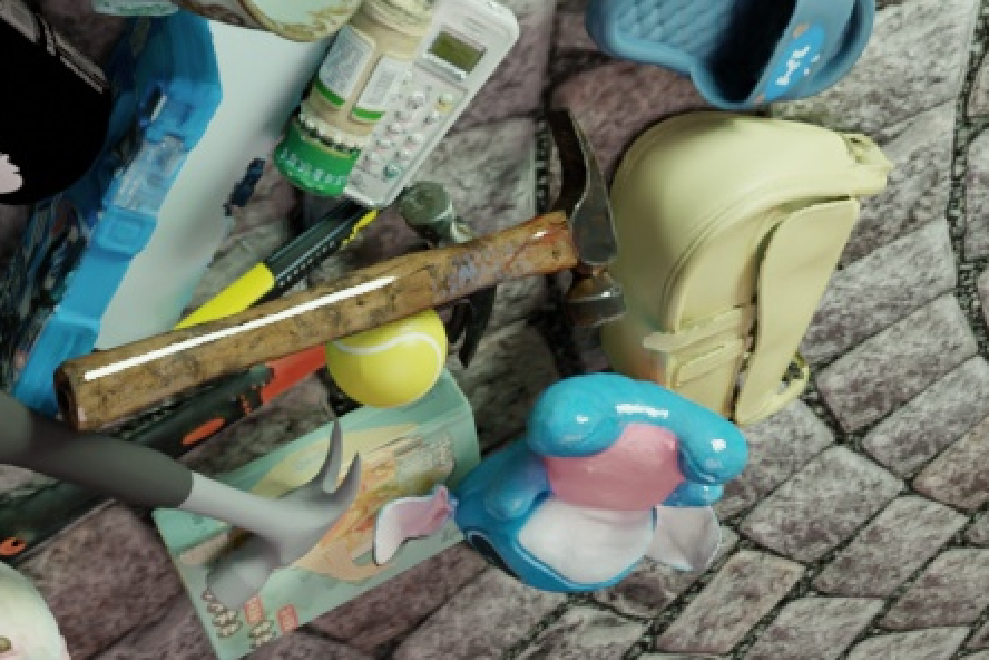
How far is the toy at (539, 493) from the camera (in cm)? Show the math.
Edge pixels: (383, 507), (703, 568)
True size across the line of sight ~ 19.1 cm
Size in the image = sqrt((703 - 383)**2 + (568 - 507)**2) = 326 px
Focal length ~ 2040 px
Distance = focal length * true size / size in the image = 2040 * 19.1 / 326 = 119.5 cm
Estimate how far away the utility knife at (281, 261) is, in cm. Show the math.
Edge pixels: (193, 326), (361, 206)
True size across the line of sight ~ 11.1 cm
Size in the image = sqrt((361 - 193)**2 + (326 - 206)**2) = 206 px
Distance = focal length * true size / size in the image = 2040 * 11.1 / 206 = 109.9 cm
